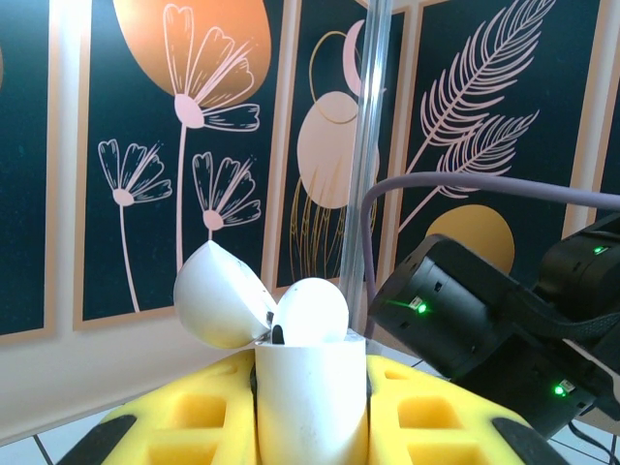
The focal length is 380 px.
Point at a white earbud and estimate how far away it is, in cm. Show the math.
Position in the image: (312, 310)
Edges: (276, 311), (348, 311)
Apparent size = 348 - 276 = 72 px
Actual size ≈ 1.6 cm
Distance from the camera = focal length * actual size / apparent size = 380 * 1.6 / 72 = 8.4 cm
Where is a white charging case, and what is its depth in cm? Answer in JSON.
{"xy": [312, 408], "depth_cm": 6.3}
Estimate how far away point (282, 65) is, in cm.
69.0
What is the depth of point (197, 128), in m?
0.582
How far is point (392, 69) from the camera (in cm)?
85.0
